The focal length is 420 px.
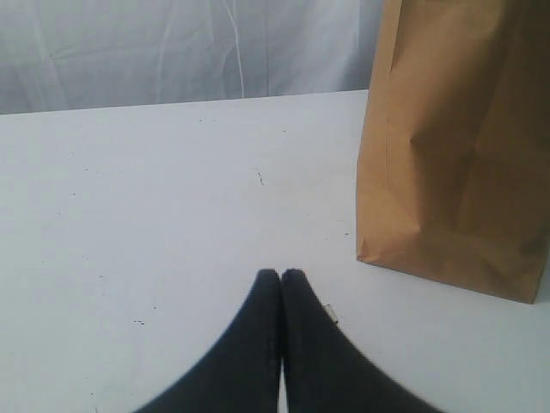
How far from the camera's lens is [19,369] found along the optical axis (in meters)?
0.282

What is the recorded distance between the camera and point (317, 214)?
43.8 centimetres

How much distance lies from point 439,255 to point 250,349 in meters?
0.286

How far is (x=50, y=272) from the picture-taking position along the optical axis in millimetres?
362

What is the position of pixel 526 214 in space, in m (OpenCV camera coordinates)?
(0.173, 0.019, 0.292)

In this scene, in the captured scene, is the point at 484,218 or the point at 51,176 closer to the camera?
the point at 484,218

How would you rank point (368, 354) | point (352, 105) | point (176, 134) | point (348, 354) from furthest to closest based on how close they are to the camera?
1. point (352, 105)
2. point (176, 134)
3. point (368, 354)
4. point (348, 354)

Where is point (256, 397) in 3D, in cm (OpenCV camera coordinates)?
(-0.2, 3.1, 6.2)

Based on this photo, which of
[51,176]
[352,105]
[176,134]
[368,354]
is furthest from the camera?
[352,105]

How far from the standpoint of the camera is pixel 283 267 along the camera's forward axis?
1.207 ft

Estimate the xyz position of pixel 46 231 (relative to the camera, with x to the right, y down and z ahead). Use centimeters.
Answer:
(-21.8, 4.3, 41.1)

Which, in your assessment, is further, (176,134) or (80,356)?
(176,134)

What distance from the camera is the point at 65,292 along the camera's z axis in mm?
343

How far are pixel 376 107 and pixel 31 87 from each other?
649 mm

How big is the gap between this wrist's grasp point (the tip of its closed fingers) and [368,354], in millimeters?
200

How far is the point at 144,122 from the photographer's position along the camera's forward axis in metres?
0.660

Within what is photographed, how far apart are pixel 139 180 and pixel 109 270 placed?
0.520ft

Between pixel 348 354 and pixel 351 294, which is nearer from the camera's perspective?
pixel 348 354

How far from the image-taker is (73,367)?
283mm

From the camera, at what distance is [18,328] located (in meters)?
0.312

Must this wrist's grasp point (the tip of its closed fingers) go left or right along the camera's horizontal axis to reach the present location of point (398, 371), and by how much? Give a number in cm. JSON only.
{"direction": "right", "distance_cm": 8.0}

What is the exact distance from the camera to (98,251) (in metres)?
0.386

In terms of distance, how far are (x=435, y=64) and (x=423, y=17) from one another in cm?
2.8

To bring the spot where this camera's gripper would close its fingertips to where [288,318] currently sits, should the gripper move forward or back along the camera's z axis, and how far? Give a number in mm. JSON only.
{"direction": "back", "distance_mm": 31}

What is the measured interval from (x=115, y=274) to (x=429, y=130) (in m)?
0.273

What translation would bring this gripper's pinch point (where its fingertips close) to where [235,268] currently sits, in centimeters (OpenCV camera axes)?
(-3.5, 3.9, 24.6)

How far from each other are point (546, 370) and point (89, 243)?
37.5cm
